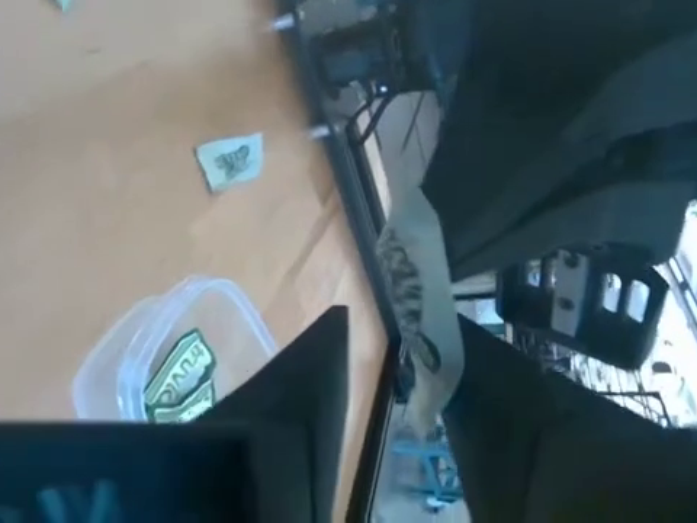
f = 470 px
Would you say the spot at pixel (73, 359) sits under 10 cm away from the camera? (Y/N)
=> N
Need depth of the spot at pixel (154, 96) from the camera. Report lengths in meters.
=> That's 0.271 m.
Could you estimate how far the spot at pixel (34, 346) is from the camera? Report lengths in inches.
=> 7.6 in from the camera.
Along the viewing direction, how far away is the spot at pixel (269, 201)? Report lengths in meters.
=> Roughly 0.383 m.
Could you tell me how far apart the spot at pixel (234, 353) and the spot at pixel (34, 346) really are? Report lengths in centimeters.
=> It comes to 14.0 cm.
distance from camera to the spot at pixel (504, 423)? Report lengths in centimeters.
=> 6.8 cm or so.
